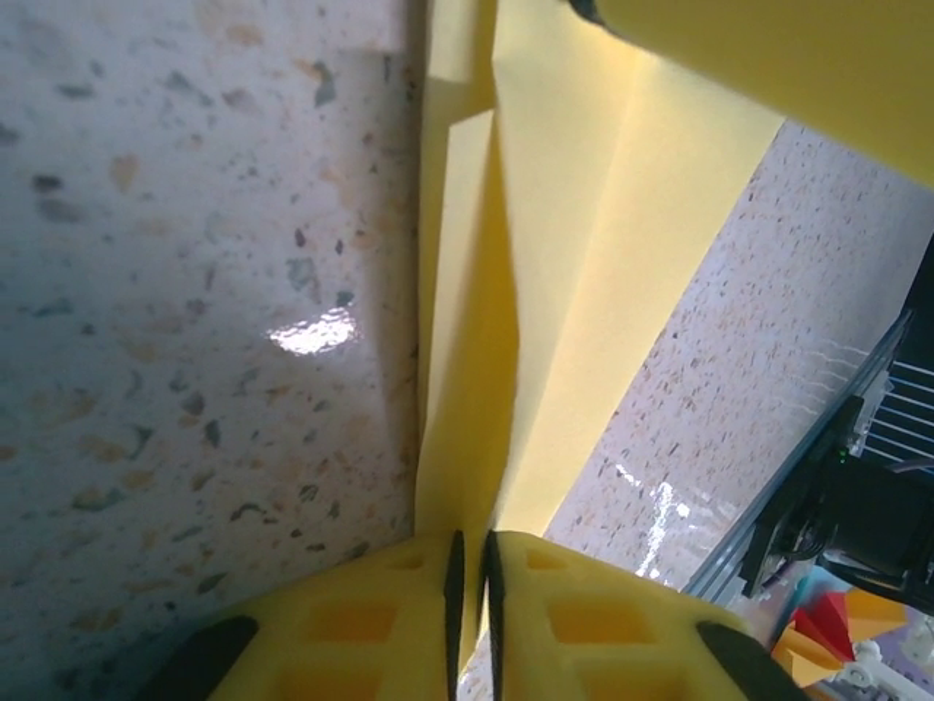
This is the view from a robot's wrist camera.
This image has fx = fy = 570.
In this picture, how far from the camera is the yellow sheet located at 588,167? 81 millimetres.
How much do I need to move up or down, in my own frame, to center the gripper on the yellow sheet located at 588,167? Up by 59 millimetres.
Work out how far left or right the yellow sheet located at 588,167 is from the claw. Right by 16 millimetres.
